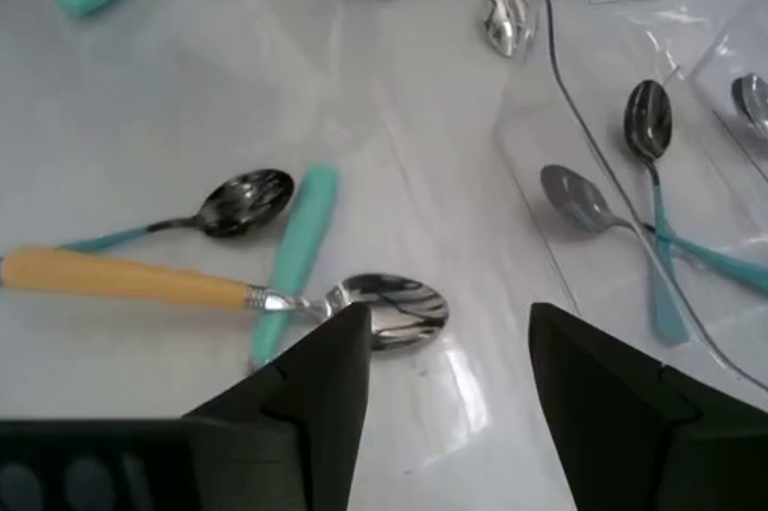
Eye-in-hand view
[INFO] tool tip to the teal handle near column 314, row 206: 0.172 metres
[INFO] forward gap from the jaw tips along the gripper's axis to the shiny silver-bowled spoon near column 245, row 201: 0.149 metres
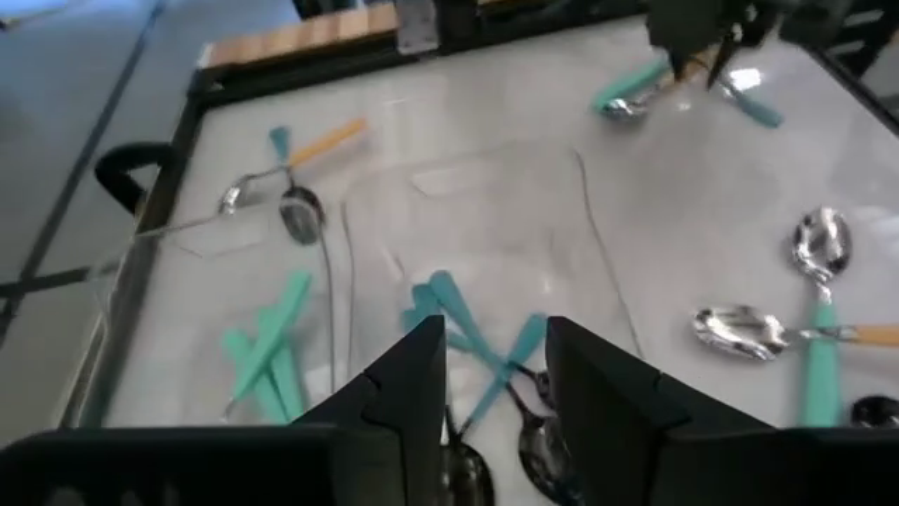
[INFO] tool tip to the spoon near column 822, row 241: 0.350 metres
